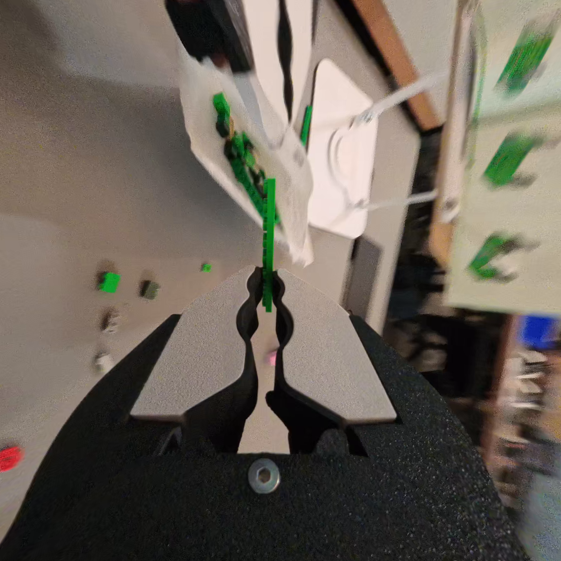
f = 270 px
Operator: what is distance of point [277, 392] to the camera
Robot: 73 millimetres
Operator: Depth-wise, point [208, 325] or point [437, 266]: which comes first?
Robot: point [208, 325]
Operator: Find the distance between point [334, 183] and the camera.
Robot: 426 millimetres
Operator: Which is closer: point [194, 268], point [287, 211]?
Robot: point [287, 211]
